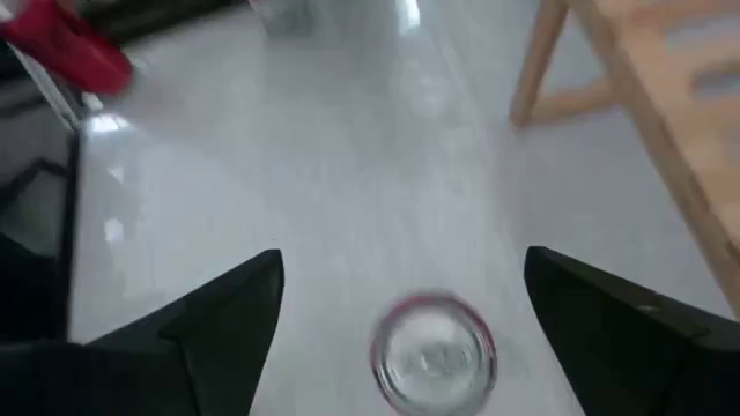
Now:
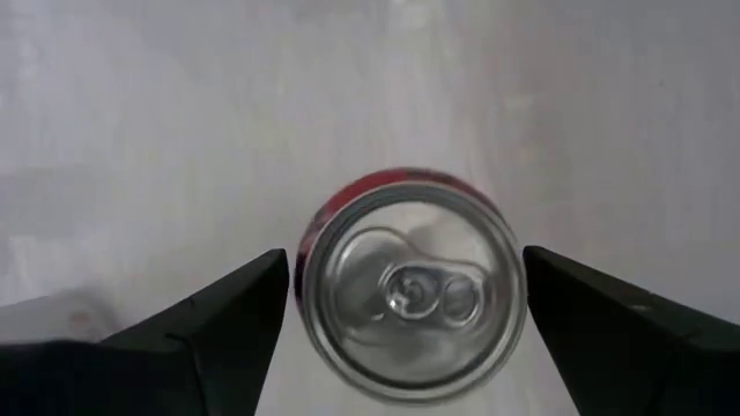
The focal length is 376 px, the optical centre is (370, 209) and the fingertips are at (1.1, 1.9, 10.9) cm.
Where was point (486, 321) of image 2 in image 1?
[472, 367]
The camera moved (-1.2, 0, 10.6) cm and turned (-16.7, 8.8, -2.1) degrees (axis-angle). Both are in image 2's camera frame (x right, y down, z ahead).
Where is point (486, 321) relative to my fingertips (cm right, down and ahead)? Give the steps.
In image 1: (472, 367)
Lens distortion: small
Without the rotation = (472, 367) rotated by (16.7, -8.8, 2.1) degrees = (403, 249)
Disparity in x = 403 - 486 = -83 px
Pixels from centre = 403 - 370 = 33 px
Depth = (focal length * move right - pixels from centre * move ahead) / disparity = (376 * (-1.2) - 33 * 10.6) / (-83) = (-451.2 - 349.8) / (-83) = -801 / (-83) = 9.7 cm
Right of the camera = (x - centre x) * depth / focal length = (486 - 370) * 9.7 / 376 = 3.0 cm
Down from the camera = (y - centre y) * depth / focal length = (321 - 209) * 9.7 / 376 = 2.9 cm
From the fingertips = (right, down, depth) - fingertips = (3.0, 2.9, 9.7) - (1.1, 1.9, 10.9) = (1.9, 1.0, -1.2) cm
Between the fingers? yes
